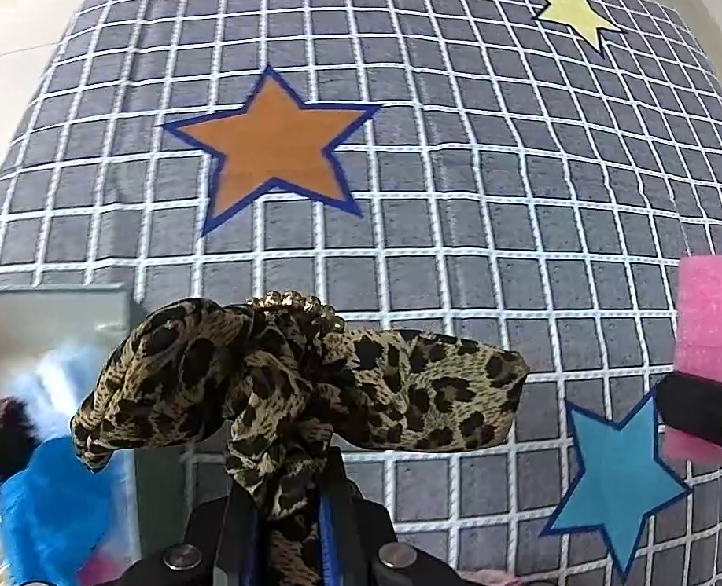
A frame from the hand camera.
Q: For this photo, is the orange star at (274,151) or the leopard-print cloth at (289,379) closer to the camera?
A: leopard-print cloth
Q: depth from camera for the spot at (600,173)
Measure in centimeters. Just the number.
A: 35.4
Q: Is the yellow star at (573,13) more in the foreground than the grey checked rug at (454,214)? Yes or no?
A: no
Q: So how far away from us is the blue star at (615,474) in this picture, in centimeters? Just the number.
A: 27.7
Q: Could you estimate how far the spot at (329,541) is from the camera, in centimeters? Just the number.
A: 8.1
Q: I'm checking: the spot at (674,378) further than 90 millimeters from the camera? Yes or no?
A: yes
